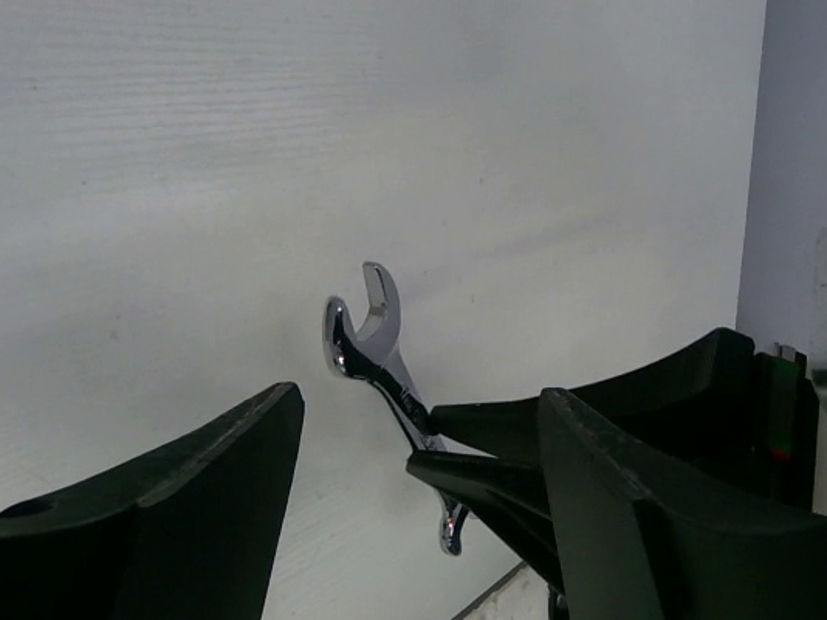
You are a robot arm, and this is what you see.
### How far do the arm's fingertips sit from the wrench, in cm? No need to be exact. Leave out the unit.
4

